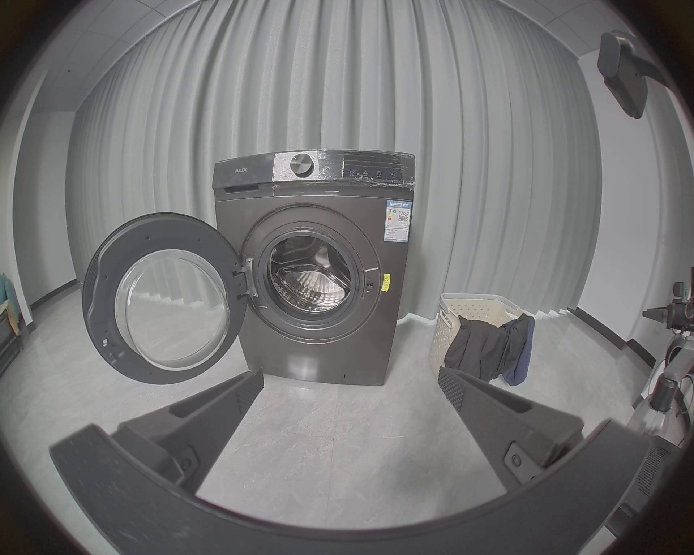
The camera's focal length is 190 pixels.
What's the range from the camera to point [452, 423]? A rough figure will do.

about 0.53 m

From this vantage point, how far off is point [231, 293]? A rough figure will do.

about 0.50 m

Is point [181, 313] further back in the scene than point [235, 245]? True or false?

true

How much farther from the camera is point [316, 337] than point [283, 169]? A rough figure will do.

about 0.18 m

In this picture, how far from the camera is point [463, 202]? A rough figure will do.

about 0.97 m

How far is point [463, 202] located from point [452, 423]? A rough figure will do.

about 1.13 m

